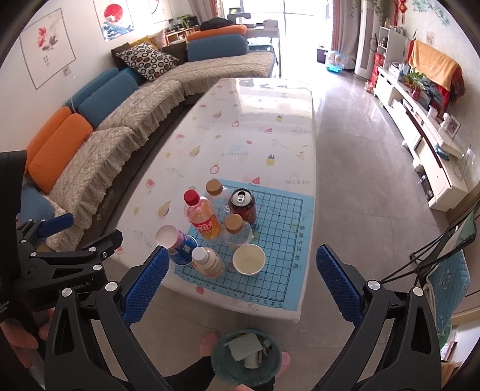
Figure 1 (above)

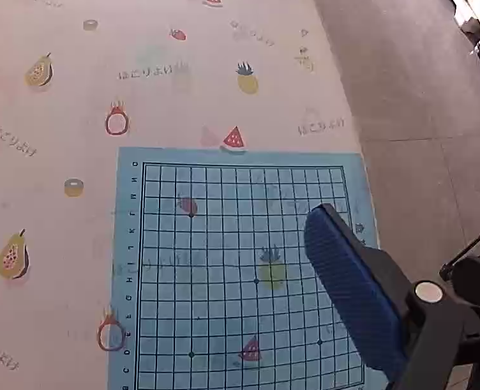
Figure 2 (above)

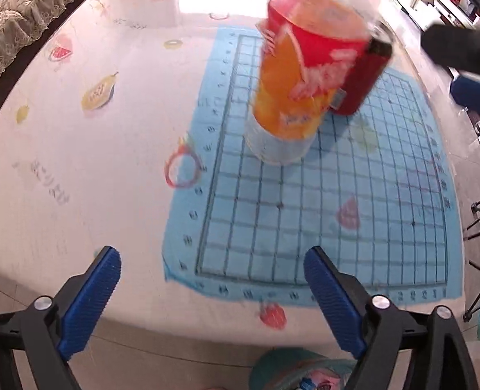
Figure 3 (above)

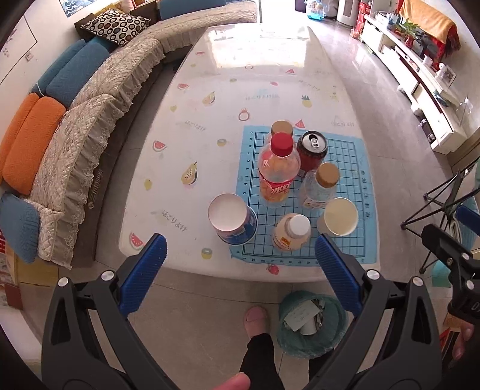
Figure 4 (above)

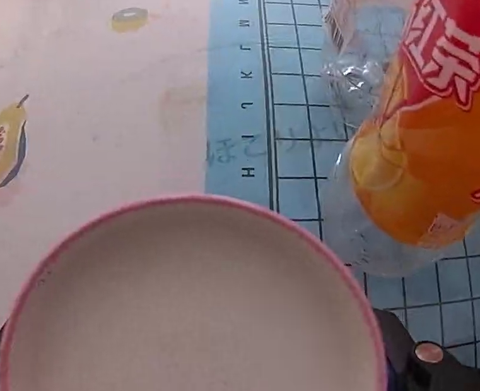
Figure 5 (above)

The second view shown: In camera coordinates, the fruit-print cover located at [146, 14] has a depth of 602 mm.
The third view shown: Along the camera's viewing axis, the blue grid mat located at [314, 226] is 224 mm out.
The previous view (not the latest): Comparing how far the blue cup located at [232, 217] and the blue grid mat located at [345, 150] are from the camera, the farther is the blue grid mat.
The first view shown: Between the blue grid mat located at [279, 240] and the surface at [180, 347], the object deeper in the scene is the surface at [180, 347].
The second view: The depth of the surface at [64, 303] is 427 mm.
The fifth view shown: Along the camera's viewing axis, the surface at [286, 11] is 243 mm out.
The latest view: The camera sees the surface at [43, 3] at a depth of 249 mm.
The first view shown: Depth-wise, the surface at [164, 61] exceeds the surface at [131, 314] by 1580 mm.
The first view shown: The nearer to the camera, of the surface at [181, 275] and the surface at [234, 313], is the surface at [181, 275].
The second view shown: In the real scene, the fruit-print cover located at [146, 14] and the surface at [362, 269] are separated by 629 mm, point to point.
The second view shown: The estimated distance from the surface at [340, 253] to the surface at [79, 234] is 423 mm.
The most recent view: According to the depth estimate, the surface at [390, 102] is 104 mm from the camera.
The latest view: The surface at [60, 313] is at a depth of 59 mm.
